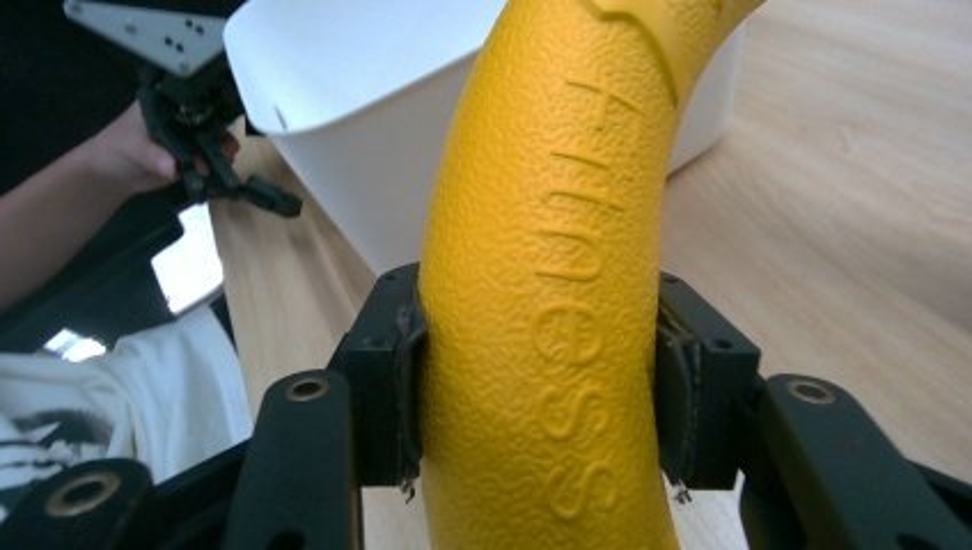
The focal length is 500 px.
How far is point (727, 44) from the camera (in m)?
0.257
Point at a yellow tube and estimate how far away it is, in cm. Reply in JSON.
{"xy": [537, 278], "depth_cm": 7.4}
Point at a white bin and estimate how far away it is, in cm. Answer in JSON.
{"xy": [349, 67], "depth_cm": 34.6}
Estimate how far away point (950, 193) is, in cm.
25.7
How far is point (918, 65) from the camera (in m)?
0.316
